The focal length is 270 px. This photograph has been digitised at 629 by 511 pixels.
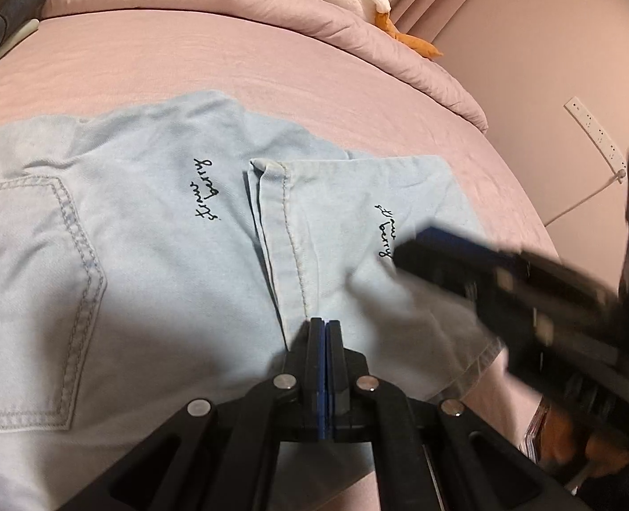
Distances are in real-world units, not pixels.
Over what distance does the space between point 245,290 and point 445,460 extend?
0.312ft

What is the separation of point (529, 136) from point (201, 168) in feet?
4.129

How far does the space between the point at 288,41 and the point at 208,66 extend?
7.75 inches

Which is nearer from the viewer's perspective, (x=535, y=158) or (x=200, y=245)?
(x=200, y=245)

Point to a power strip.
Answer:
(594, 134)

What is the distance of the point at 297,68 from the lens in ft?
0.861

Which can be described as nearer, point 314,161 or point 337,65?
point 314,161

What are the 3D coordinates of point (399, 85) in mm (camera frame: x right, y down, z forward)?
(164, -338, 445)

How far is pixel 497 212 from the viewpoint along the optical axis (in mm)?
337

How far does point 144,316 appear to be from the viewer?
0.087 metres

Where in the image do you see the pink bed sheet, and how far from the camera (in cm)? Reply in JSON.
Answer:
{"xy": [278, 72], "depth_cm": 23.7}

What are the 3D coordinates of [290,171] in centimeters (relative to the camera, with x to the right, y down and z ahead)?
(-1.3, -4.6, 14.3)

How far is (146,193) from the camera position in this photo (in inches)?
4.19

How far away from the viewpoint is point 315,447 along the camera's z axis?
9.4 cm

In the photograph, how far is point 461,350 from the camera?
0.145 metres

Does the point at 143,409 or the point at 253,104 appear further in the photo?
the point at 253,104

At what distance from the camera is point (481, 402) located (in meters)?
0.150

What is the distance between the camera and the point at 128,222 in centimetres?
9.7

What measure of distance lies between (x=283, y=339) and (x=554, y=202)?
3.891 ft
